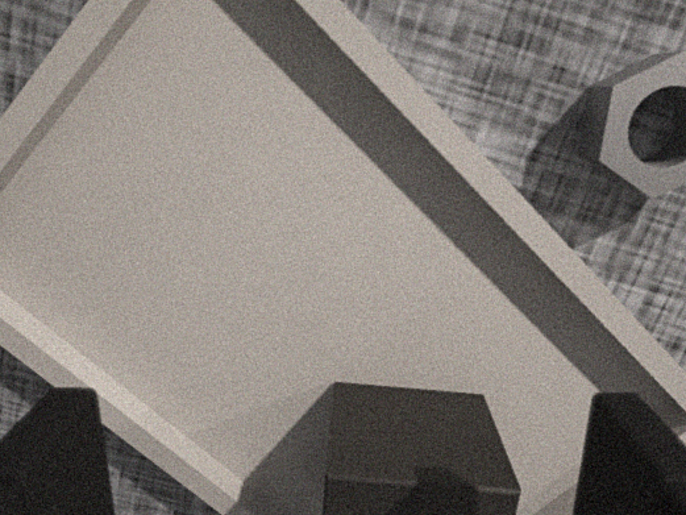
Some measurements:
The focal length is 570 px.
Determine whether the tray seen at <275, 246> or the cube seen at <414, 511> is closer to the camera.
The cube.

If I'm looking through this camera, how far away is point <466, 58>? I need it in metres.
About 0.129 m.

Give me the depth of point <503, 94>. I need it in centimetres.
About 13.1 cm.

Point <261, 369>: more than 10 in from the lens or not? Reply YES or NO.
NO.

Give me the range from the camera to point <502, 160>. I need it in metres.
About 0.135 m.

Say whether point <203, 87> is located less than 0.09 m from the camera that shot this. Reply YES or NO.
NO.

